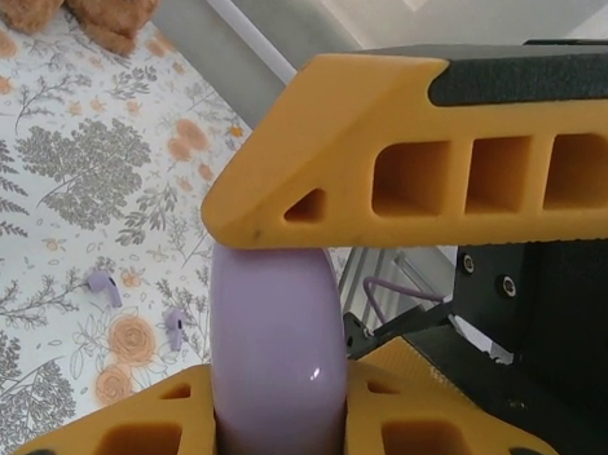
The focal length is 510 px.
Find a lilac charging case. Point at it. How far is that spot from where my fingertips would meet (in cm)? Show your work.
Where the fingertips would meet: pixel (280, 392), depth ≈ 9.3 cm
Lilac charging case: pixel (278, 371), depth ≈ 6.9 cm
Ahead = object depth − fingertip depth = 6.9 − 9.3 = -2.4 cm
Right of the fingertips ≈ -0.1 cm
Down from the fingertips ≈ -1.2 cm
Distance = √(ahead² + right² + down²) = √((-2.4)² + (-0.1)² + (-1.2)²) = 2.7 cm
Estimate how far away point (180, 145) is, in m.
0.569
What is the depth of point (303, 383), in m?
0.069
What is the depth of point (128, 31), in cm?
58.8
